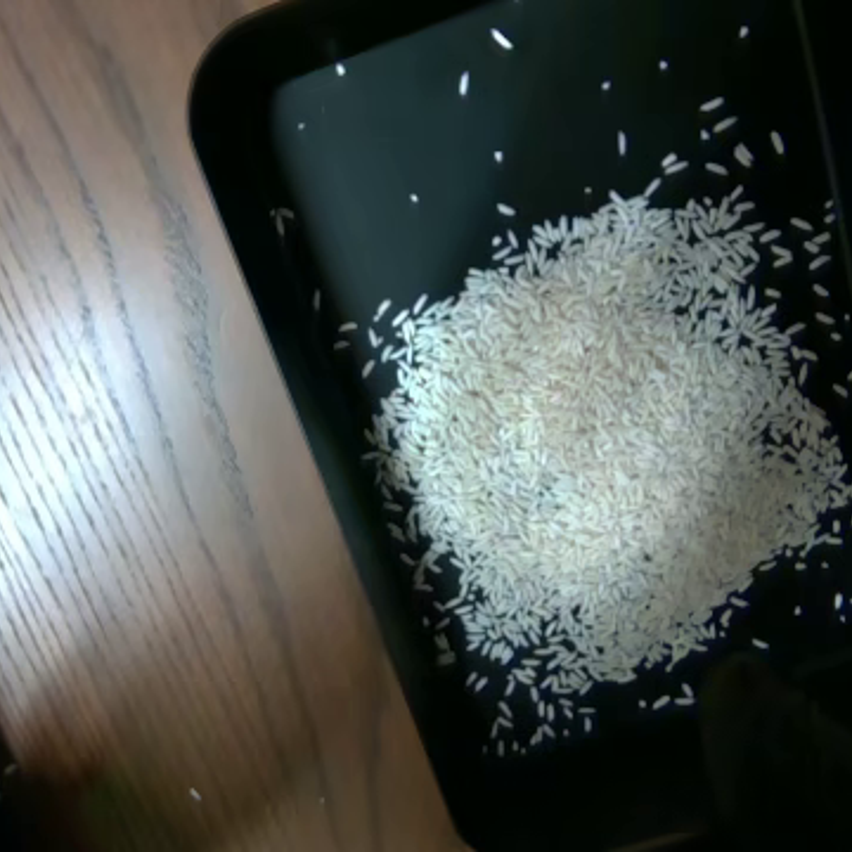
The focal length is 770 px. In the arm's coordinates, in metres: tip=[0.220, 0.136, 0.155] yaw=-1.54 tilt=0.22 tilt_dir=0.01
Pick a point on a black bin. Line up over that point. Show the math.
Black bin: pixel (313, 356)
Spot straight below the gripper: (334, 413)
Error right in the picture ≈ -0.007 m
Error up in the picture ≈ 0.019 m
Picture right, in the arm's axes = (cos(yaw), sin(yaw)) = (cos(-1.54), sin(-1.54)) = (0.031, -1.000)
Picture up, in the arm's axes = (-sin(yaw), cos(yaw)) = (1.000, 0.031)
Move = error right × picture right + error up × picture up = -0.007 × (0.031, -1.000) + 0.019 × (1.000, 0.031) = (0.019, 0.008) m
New position = tip + move = (0.220, 0.136) + (0.019, 0.008) = (0.239, 0.144) m
Distance to move = √(0.019² + 0.008²) = 0.021 m
Lined up before the move (within 0.02 m)? 0.021 ≥ 0.02, so no
